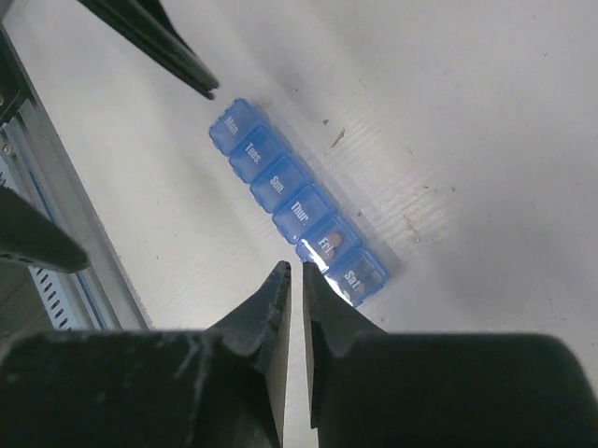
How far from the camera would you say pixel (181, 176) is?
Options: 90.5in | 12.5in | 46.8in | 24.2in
12.5in
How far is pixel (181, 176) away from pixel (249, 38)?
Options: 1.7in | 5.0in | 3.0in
5.0in
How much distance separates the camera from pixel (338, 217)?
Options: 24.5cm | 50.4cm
24.5cm
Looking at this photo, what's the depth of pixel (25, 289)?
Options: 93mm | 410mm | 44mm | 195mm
410mm
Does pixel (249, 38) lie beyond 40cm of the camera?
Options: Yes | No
No
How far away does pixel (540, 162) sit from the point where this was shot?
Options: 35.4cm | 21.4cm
21.4cm
